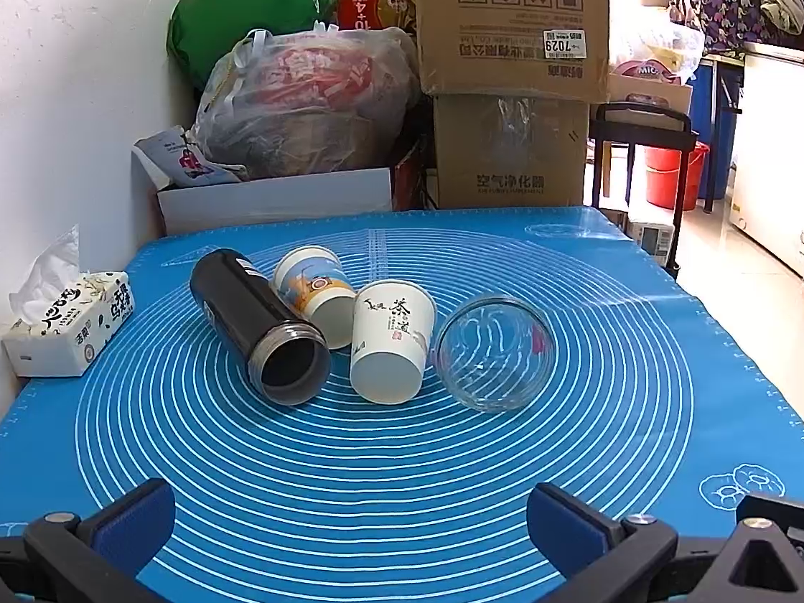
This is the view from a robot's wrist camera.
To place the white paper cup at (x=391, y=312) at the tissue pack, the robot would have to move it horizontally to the left in the image.
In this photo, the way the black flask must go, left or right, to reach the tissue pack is left.
